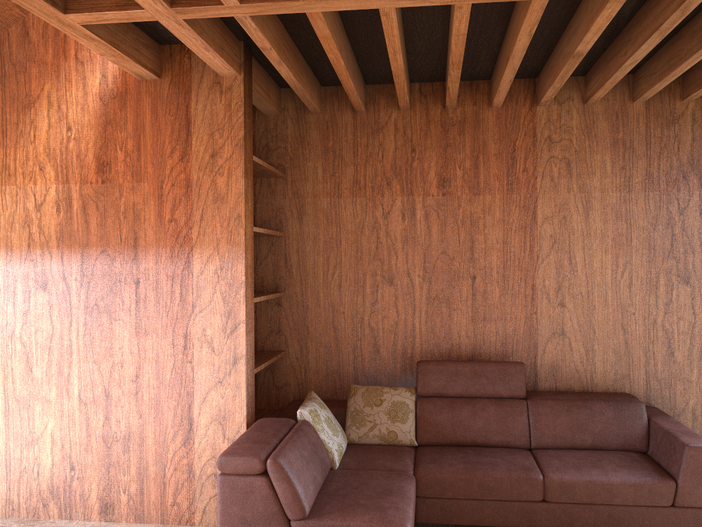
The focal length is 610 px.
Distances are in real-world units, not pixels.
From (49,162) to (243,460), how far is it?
74.7 inches

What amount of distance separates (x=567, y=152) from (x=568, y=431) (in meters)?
1.65

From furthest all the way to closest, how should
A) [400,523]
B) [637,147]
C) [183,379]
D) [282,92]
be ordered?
1. [282,92]
2. [637,147]
3. [183,379]
4. [400,523]

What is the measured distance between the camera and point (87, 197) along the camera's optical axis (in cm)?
317

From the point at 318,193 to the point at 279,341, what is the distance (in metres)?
0.98

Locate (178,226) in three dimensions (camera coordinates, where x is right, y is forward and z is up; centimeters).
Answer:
(-93, 311, 21)

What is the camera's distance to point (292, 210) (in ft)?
12.8

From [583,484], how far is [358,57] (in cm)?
248

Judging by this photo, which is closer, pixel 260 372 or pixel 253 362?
pixel 253 362

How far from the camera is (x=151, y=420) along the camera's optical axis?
3.14 metres

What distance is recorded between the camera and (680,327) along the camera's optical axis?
11.9 feet

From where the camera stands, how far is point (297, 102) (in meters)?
3.89

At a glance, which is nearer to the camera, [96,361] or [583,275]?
[96,361]

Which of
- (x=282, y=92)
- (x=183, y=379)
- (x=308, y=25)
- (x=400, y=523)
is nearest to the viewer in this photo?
(x=400, y=523)

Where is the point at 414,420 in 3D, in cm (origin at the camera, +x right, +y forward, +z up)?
(31, 348, -88)

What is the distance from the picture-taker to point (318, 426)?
10.2 ft

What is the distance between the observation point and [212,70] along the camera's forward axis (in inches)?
121

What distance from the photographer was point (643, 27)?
267 cm

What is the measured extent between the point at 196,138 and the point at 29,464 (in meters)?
1.93

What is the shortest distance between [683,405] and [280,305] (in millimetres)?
2536

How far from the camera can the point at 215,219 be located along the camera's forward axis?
3.09 m

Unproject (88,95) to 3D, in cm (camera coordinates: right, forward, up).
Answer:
(-142, 316, 89)

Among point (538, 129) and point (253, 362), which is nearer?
point (253, 362)
